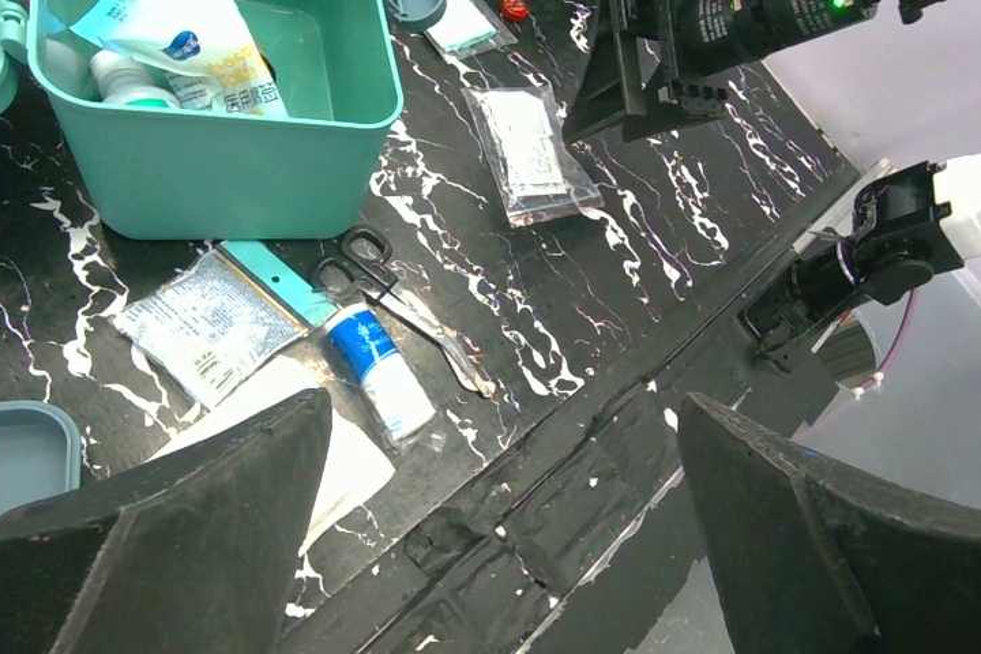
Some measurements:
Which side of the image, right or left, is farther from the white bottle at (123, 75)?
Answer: right
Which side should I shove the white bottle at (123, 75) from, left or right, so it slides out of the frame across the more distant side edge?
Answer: left
